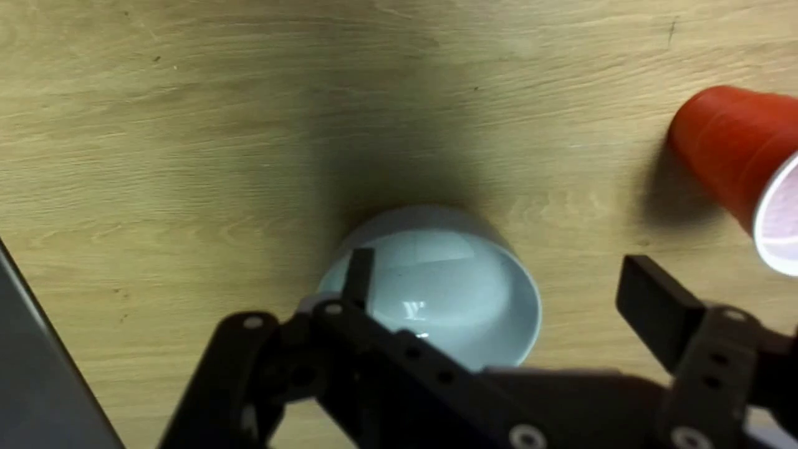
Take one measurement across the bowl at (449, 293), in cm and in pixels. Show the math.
Physical size ~ 16.3 cm
Opposite edges: (341, 244), (541, 317)
Size in pixels = sqrt((541 - 341)**2 + (317 - 244)**2) = 213 px
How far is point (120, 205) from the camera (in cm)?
36.4
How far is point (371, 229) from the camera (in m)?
0.35
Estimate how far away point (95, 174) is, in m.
0.35
